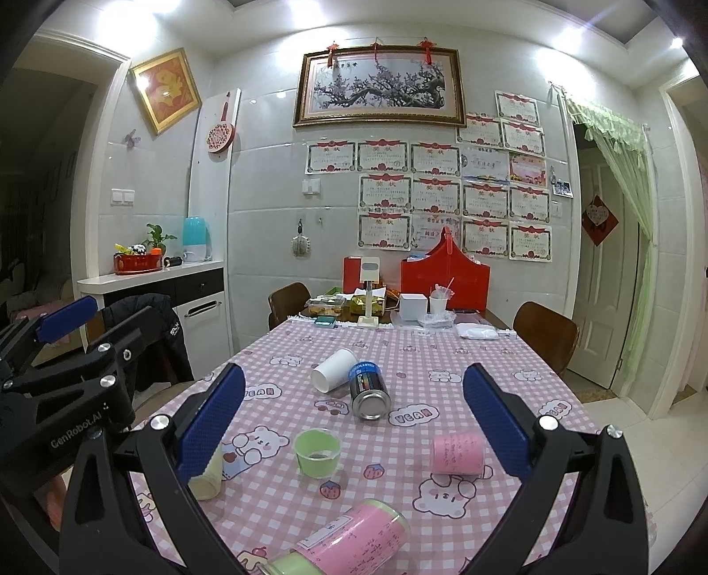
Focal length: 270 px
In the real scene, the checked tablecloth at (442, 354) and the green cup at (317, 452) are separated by 47.3 cm, point to point.
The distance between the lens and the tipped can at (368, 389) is 41.5 cm.
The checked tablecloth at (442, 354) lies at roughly 70.2 cm from the camera.
